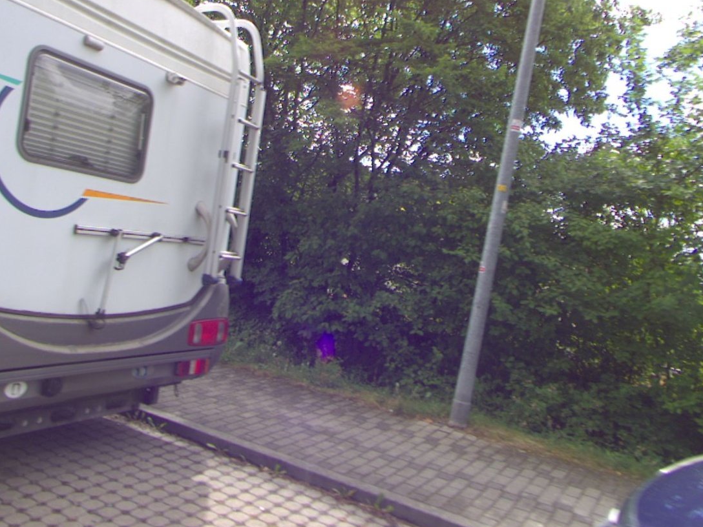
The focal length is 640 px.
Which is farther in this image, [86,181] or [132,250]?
[132,250]

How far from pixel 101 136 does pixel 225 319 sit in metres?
1.46

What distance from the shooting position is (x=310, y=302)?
8406 millimetres

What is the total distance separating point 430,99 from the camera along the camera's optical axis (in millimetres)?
7410

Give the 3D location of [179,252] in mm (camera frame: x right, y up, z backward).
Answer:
(-1077, 64, -3925)

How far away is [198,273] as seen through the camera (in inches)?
161

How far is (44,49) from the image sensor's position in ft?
9.26

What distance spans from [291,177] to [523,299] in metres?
3.86

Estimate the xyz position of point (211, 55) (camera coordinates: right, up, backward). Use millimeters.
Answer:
(-892, 1271, -3954)

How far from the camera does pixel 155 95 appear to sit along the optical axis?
356cm

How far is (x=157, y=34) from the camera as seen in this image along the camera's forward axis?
3496mm

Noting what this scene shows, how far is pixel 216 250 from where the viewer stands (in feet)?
13.1

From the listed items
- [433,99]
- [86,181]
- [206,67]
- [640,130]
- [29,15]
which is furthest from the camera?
[433,99]

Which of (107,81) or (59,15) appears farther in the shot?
(107,81)

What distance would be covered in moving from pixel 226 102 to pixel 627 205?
515 centimetres

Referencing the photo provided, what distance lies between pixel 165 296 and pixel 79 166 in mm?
993

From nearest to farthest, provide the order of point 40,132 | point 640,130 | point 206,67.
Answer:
point 40,132 < point 206,67 < point 640,130

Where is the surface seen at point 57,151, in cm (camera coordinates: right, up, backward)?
(-147, 54, -307)

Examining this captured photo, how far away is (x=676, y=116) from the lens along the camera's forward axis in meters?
5.94

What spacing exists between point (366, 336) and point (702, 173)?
173 inches

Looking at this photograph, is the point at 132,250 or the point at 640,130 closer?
the point at 132,250

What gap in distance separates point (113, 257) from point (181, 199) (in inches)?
25.0

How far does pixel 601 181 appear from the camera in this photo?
7.20 m
